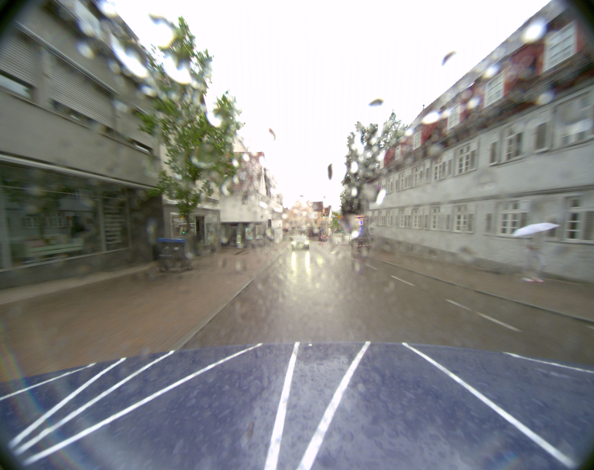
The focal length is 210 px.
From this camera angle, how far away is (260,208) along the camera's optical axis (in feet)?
72.3

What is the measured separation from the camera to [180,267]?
27.7ft

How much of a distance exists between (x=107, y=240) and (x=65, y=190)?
224 centimetres

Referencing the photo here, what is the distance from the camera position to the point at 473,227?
9753 mm

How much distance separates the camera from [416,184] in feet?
48.2

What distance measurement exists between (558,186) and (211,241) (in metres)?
16.7

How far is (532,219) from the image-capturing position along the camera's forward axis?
23.9 ft

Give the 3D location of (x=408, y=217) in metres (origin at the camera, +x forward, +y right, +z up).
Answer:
(15.47, 8.18, 1.46)

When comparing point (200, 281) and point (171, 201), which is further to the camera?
point (171, 201)

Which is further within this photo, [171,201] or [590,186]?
[171,201]

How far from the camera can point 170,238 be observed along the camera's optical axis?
1019 centimetres

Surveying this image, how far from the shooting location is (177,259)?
25.3 feet

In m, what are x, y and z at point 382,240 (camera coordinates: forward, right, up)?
(20.21, 8.19, -0.28)

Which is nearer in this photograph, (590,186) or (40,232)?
(590,186)

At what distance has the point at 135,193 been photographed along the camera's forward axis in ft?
30.8

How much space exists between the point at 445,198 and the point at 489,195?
265 centimetres

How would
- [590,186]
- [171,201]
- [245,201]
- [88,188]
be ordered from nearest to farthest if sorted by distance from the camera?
[590,186] < [88,188] < [171,201] < [245,201]

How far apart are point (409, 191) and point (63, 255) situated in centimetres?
1838

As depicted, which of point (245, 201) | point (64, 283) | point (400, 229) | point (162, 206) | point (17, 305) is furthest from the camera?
point (245, 201)

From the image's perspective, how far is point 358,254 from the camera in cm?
1746

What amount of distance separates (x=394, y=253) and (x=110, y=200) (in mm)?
17956

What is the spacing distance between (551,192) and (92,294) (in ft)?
46.2

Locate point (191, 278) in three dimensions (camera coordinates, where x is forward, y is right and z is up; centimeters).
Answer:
(774, -396, -154)
